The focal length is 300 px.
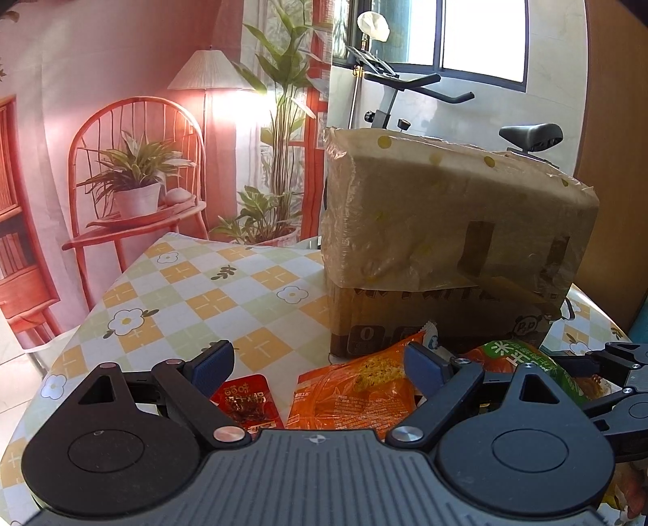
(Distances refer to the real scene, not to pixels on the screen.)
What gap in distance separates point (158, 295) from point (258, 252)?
0.636ft

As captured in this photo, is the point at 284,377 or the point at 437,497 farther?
the point at 284,377

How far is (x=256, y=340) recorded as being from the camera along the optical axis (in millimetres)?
342

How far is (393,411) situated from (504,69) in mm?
1557

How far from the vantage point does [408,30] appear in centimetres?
123.8

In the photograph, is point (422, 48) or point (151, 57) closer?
point (151, 57)

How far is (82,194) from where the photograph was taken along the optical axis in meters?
0.583

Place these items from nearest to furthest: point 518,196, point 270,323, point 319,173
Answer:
point 518,196 → point 270,323 → point 319,173

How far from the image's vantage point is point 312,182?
1.133 meters

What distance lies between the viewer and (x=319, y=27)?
2.645 ft

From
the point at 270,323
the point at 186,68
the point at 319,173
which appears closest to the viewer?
the point at 270,323

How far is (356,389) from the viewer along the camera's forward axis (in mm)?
193

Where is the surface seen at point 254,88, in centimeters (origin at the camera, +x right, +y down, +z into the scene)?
(-19.6, -56.9, 79.1)

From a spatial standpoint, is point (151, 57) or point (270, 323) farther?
point (151, 57)

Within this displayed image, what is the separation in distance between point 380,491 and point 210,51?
93.3cm

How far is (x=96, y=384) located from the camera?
2.88 inches

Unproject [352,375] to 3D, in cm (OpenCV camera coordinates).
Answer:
(2.4, 7.1, 20.1)

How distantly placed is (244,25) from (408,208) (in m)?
0.850

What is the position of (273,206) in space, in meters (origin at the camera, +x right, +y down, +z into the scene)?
(-0.158, -0.241, 1.059)

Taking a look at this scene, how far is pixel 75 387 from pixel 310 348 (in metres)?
0.282

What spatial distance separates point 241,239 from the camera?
1.024 meters

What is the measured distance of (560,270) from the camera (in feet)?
0.840

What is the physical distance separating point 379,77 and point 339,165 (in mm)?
887
